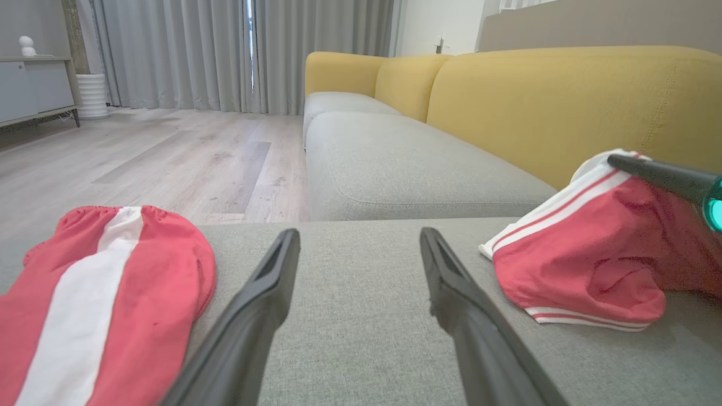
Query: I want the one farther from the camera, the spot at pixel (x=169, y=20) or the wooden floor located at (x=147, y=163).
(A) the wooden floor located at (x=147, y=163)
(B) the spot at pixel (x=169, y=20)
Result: B
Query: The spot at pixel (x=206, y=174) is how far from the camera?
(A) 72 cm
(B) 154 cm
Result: B
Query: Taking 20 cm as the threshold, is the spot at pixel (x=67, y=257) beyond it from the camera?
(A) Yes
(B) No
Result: A
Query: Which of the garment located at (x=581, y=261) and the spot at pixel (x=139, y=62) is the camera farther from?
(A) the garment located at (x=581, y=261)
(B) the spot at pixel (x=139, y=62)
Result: B
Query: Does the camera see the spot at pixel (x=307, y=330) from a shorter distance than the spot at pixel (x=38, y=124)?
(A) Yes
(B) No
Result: A
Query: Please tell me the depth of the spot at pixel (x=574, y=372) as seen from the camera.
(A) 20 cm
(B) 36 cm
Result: A
